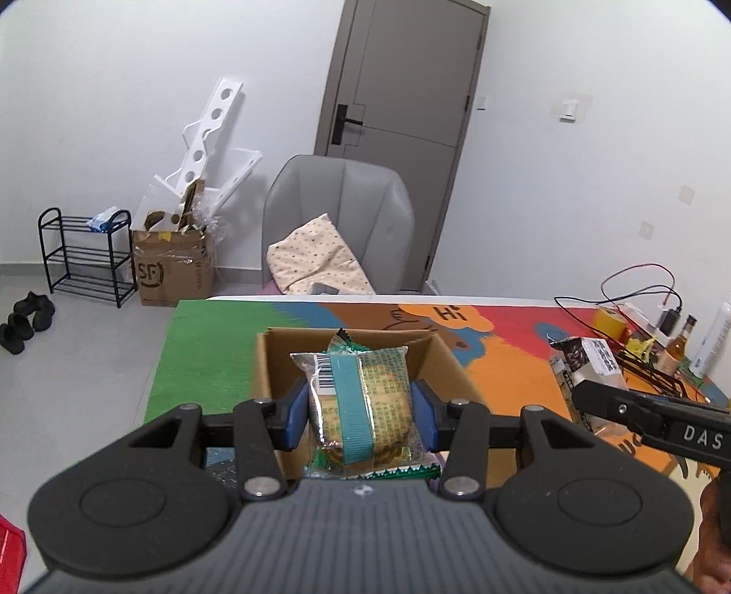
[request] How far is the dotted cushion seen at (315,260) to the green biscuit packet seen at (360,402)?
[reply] About 35.5 inches
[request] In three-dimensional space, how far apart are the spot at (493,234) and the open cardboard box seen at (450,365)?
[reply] About 60.5 inches
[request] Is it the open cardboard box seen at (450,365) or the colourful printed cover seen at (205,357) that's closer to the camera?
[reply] The open cardboard box
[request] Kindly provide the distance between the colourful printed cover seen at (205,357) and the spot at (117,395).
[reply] About 43.0 inches
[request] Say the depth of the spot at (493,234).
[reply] About 64.2 inches
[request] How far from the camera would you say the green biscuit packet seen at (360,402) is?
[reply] About 5.4 inches
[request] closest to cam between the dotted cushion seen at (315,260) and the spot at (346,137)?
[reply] The dotted cushion seen at (315,260)
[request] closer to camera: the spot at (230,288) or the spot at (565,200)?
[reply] The spot at (565,200)
